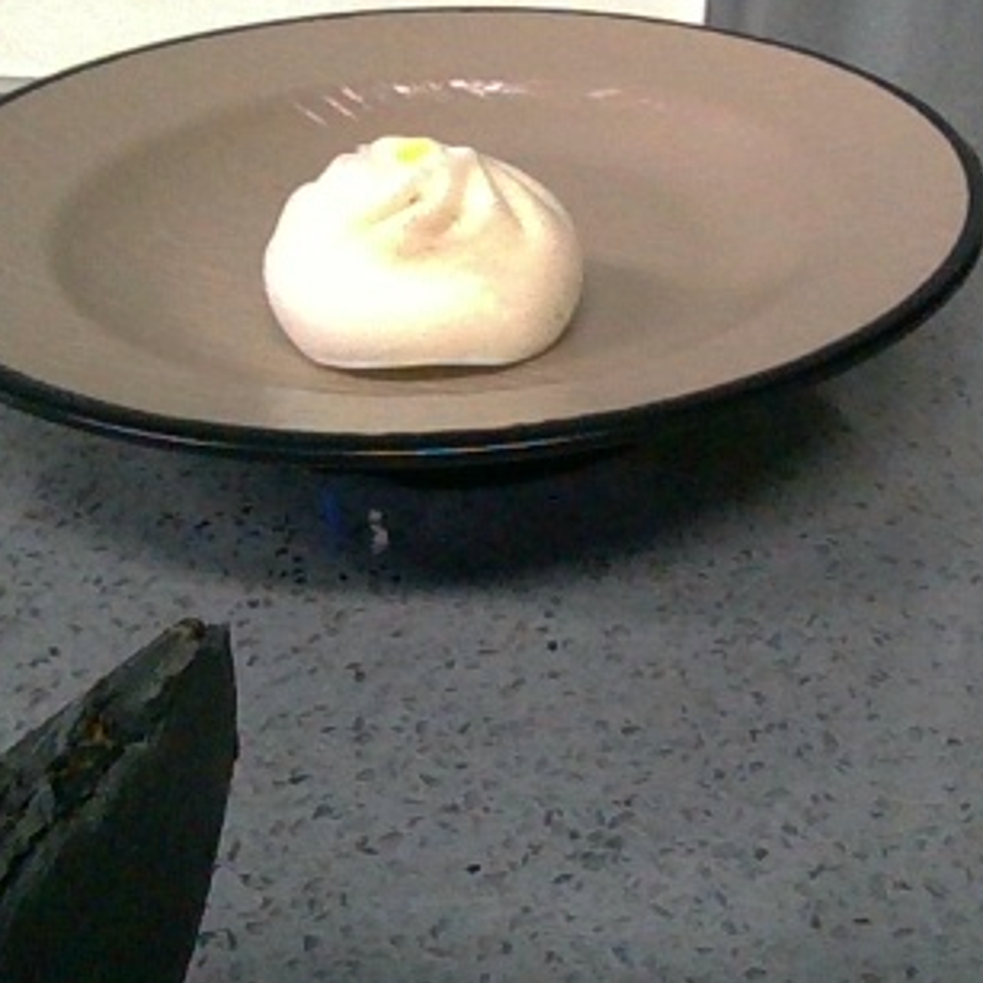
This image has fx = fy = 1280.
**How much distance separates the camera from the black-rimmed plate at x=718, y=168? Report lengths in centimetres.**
Around 31.5 centimetres.

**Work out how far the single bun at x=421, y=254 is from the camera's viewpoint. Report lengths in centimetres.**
Roughly 22.3 centimetres.

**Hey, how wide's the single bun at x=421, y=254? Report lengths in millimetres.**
It measures about 58 millimetres.

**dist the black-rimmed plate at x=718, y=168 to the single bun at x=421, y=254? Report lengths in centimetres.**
Estimated: 11.3 centimetres.

